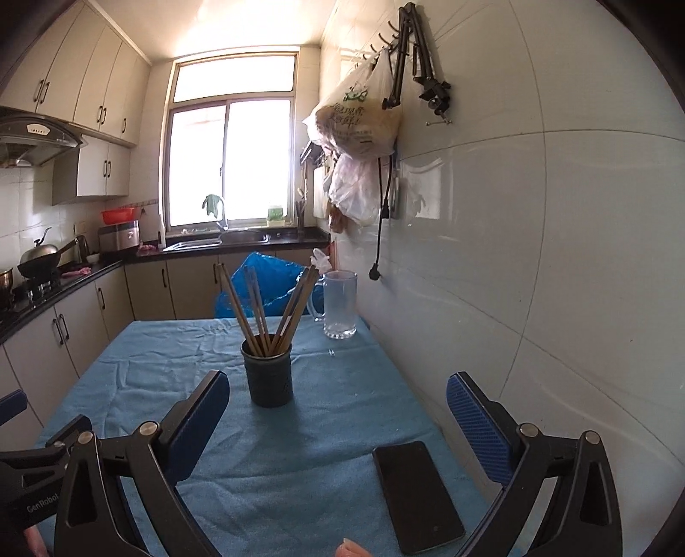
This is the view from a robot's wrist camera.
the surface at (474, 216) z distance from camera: 41 cm.
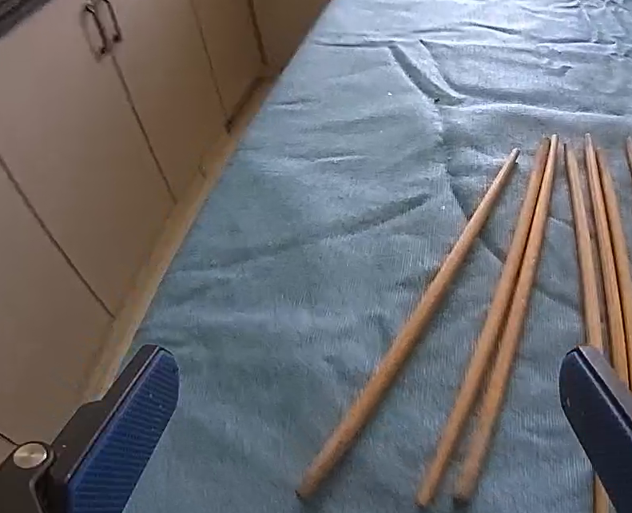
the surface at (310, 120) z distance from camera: 35 cm.
